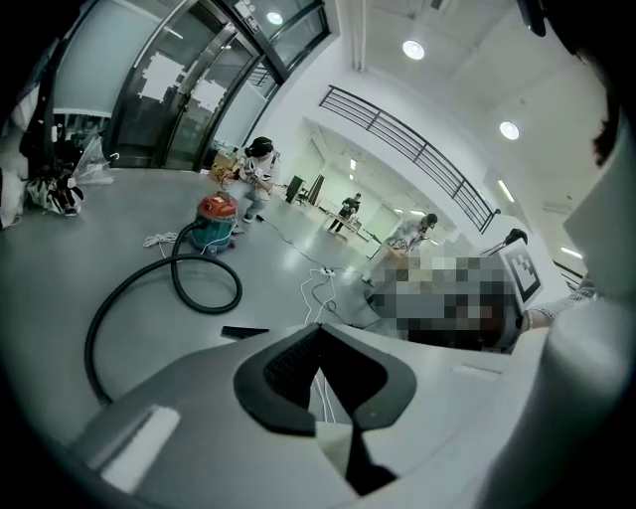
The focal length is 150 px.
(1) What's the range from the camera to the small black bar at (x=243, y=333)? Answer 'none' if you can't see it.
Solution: 72 centimeters
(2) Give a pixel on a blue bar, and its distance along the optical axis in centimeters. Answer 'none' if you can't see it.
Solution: none
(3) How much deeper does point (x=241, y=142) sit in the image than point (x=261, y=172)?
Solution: 119 centimeters
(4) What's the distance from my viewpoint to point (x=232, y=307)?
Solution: 82 centimeters
